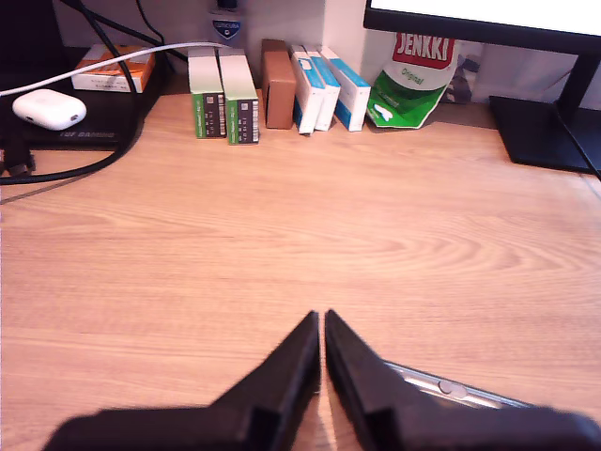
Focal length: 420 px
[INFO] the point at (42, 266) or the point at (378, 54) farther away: The point at (378, 54)
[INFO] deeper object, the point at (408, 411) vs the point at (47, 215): The point at (47, 215)
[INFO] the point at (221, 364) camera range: 24.0 cm
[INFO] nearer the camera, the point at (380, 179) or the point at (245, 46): The point at (380, 179)
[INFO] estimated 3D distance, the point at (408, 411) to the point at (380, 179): 36.3 cm
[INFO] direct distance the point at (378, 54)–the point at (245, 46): 18.1 cm
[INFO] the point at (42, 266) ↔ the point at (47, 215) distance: 5.9 cm
